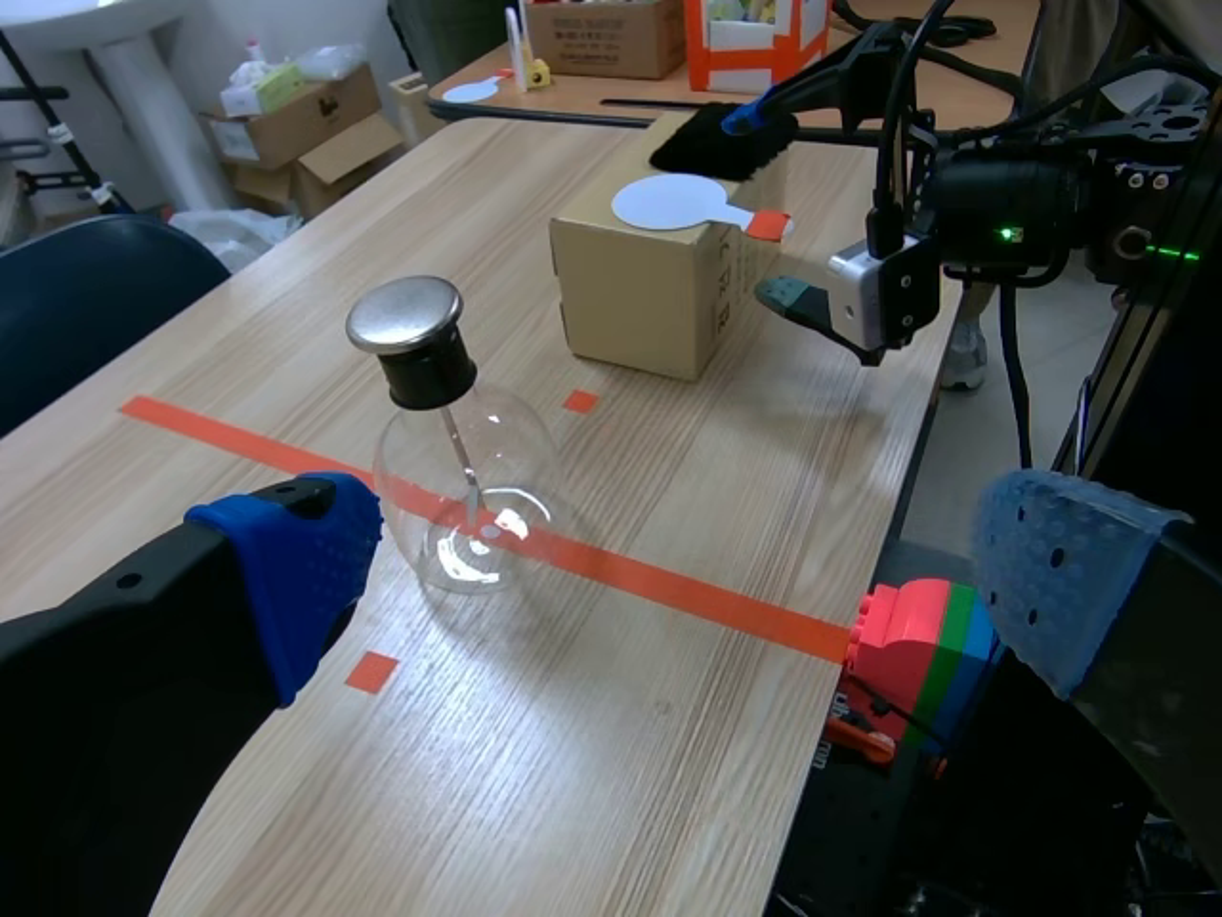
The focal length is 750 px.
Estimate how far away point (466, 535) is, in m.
0.37
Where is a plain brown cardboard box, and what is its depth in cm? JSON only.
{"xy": [264, 142], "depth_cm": 202.6}
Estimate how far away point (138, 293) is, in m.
0.63
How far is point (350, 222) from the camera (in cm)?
72.3
